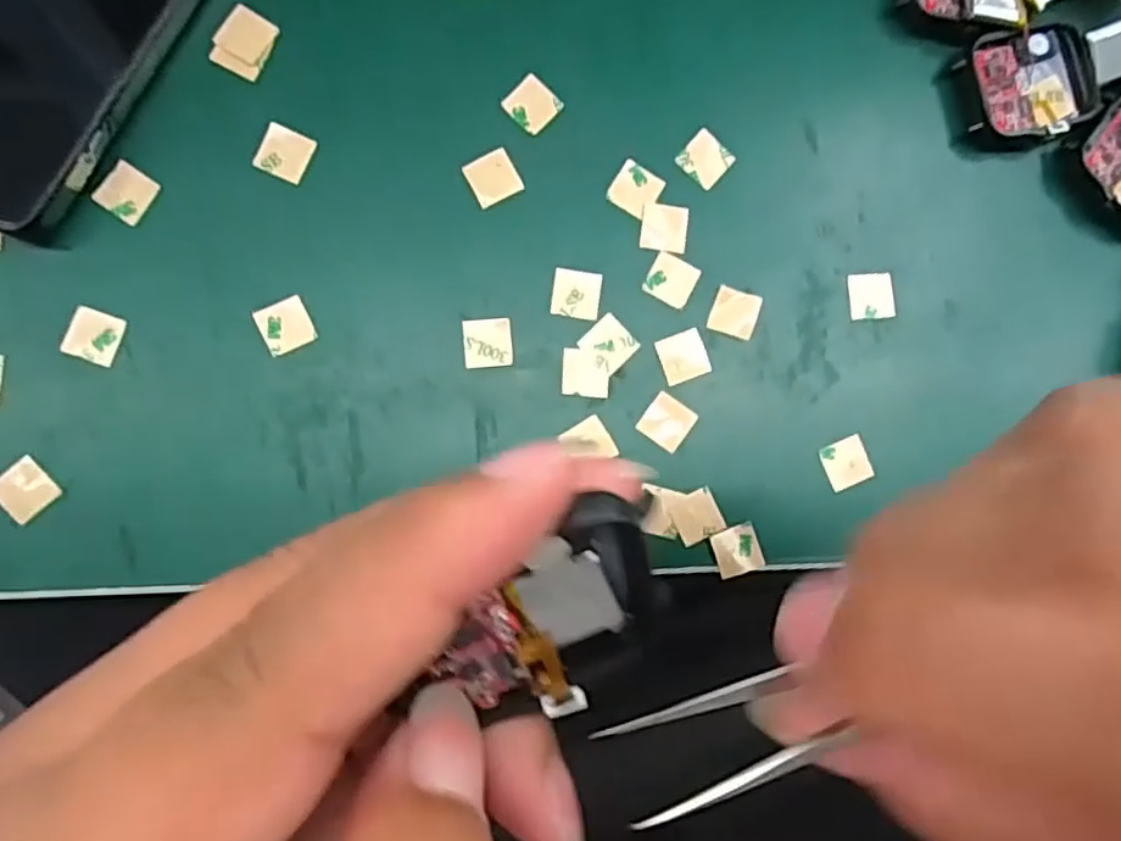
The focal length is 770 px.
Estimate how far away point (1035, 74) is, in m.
0.259
